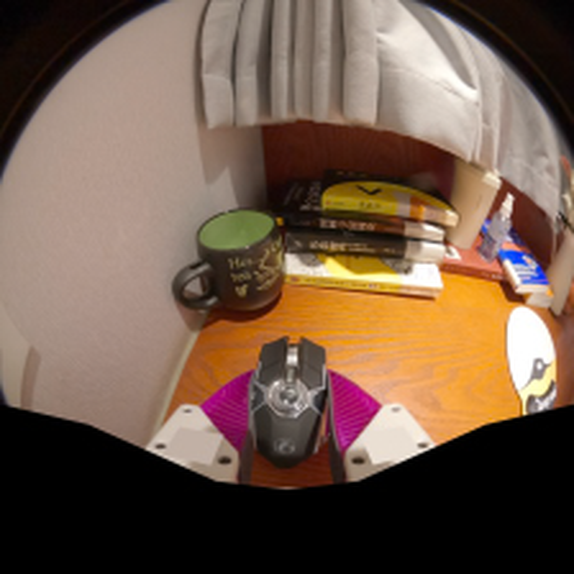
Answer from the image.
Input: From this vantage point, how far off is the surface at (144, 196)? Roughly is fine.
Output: 14 cm.
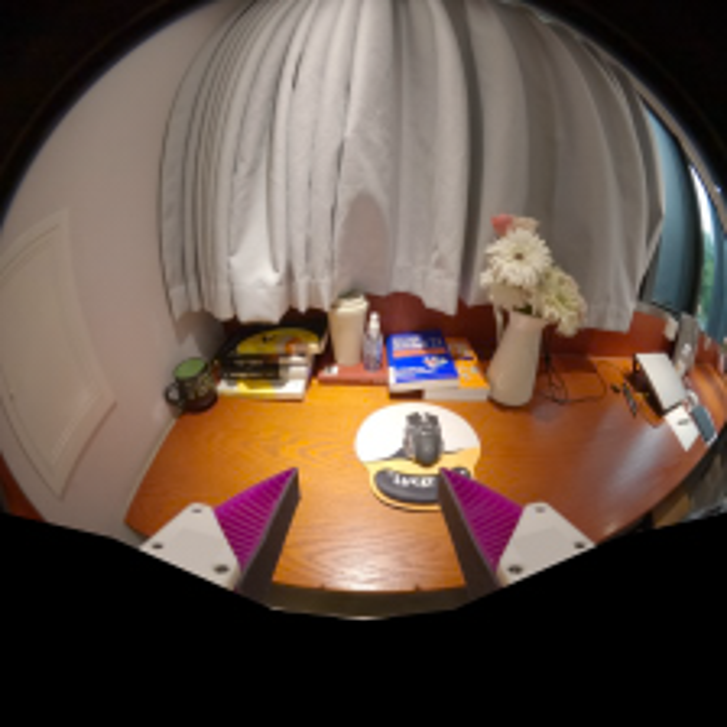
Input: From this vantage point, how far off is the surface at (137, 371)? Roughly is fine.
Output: 42 cm.
